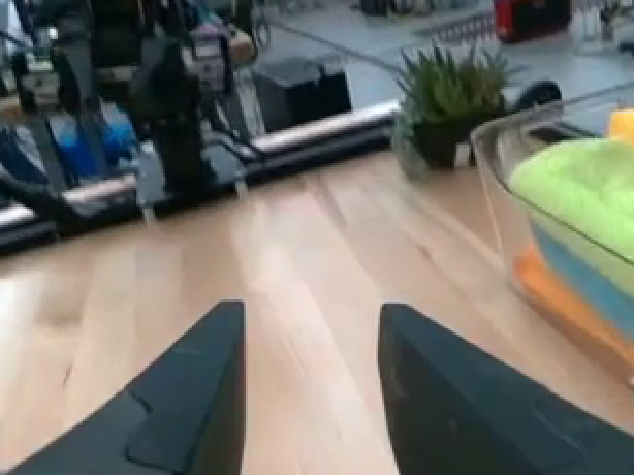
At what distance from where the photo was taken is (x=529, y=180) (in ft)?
1.379

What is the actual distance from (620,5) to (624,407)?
3.867m

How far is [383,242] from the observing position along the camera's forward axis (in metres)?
0.583

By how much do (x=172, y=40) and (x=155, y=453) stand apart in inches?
21.83

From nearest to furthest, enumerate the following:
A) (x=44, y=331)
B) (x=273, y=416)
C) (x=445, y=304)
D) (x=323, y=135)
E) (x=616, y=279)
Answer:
(x=616, y=279)
(x=273, y=416)
(x=445, y=304)
(x=44, y=331)
(x=323, y=135)

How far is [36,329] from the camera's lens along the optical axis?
569 mm

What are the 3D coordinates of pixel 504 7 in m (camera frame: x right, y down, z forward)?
(1.062, -1.312, 3.866)

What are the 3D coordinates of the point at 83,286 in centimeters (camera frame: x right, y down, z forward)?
(-22.5, 4.7, 62.8)

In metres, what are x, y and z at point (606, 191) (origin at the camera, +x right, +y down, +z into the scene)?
(0.161, -0.026, 0.388)

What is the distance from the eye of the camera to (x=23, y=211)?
2.563ft

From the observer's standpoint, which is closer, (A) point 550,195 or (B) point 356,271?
(A) point 550,195

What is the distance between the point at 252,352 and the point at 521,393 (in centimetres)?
40.7

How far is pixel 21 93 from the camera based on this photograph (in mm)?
553

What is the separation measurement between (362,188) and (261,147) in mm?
165

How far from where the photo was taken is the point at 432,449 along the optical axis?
86mm

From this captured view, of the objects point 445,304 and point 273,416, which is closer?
point 273,416

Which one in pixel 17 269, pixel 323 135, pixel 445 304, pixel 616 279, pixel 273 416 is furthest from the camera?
pixel 323 135

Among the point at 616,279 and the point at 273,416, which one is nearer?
the point at 616,279

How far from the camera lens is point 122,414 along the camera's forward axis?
0.220ft

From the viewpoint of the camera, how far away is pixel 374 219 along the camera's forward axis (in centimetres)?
62.9

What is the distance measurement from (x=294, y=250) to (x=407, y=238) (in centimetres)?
10.2

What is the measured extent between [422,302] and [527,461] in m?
0.426

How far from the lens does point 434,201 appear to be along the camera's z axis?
63.9 cm
